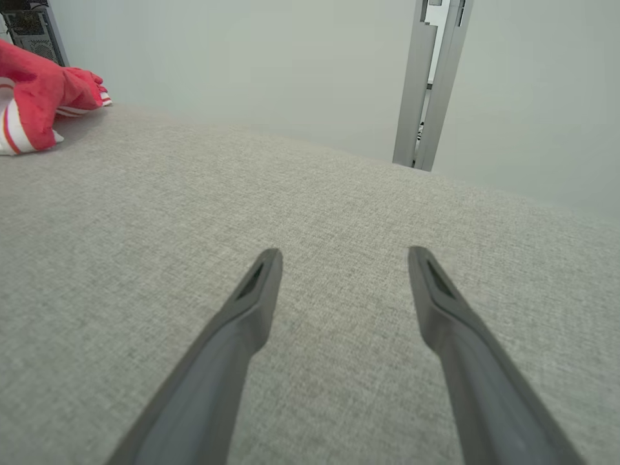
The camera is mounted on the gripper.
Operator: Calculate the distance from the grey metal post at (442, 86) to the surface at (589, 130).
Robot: ~22 cm
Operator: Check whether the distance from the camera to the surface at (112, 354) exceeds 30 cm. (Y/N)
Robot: N
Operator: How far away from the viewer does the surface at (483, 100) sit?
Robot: ~47 cm
